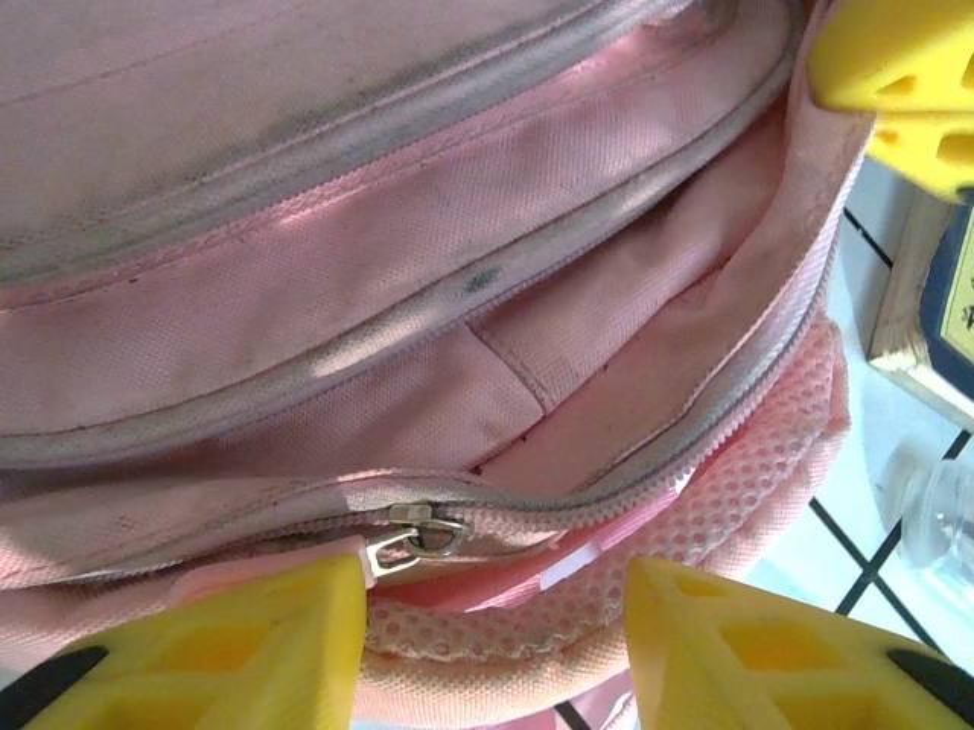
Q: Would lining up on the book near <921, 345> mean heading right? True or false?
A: true
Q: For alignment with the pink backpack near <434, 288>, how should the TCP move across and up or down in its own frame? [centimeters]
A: 1.0 cm to the left, 4.0 cm up
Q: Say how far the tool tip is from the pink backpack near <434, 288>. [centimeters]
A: 4.9 cm
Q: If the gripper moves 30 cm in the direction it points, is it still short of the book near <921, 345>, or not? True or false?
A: false
